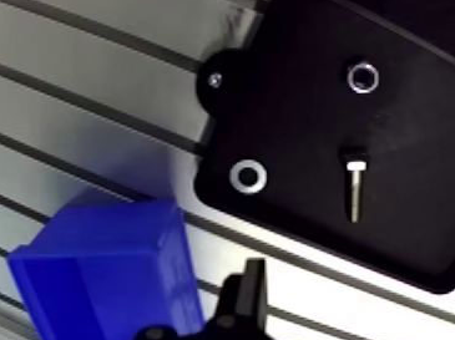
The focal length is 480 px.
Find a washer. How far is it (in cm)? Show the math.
Location: (248, 188)
Edge pixels: (229, 176), (266, 176)
Apparent size = 266 - 229 = 37 px
True size ≈ 2.3 cm
Distance from the camera = focal length * true size / apparent size = 480 * 2.3 / 37 = 29.8 cm
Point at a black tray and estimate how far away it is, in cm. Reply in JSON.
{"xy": [454, 142], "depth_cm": 29.7}
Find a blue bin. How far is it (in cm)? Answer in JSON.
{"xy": [102, 272], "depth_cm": 34.4}
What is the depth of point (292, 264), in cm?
34.5
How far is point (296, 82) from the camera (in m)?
0.279
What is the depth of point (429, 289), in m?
0.340
